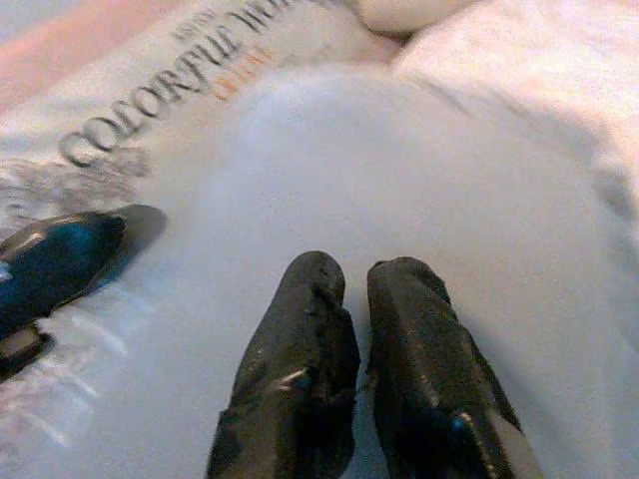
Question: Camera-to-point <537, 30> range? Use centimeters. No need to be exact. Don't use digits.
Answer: fifty-nine centimetres

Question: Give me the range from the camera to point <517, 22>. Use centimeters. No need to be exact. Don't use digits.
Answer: sixty-six centimetres

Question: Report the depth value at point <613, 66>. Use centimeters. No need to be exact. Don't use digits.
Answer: forty centimetres

